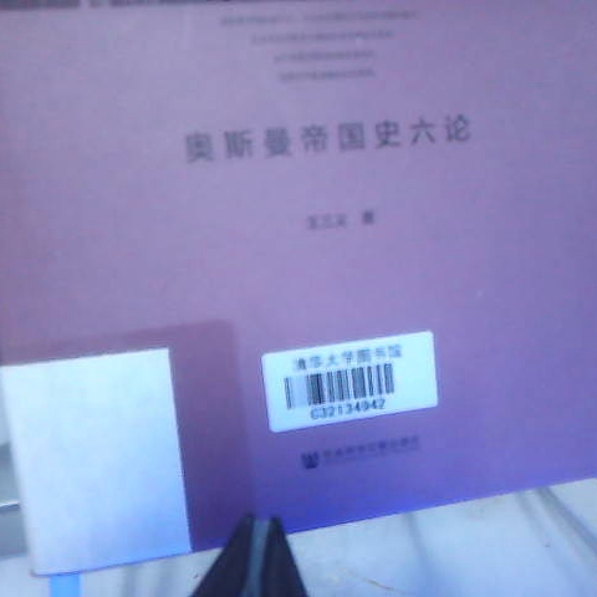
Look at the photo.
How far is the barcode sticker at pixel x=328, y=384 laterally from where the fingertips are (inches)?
Right by 0.5 inches.
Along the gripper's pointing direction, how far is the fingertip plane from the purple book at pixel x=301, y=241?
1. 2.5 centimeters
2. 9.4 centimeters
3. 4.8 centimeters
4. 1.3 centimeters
3.
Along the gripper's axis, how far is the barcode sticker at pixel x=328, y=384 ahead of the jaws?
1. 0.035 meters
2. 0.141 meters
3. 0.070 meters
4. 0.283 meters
1.
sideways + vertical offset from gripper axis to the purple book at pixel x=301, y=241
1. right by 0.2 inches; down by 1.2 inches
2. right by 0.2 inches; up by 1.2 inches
2.
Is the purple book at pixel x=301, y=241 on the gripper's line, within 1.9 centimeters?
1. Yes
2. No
2.
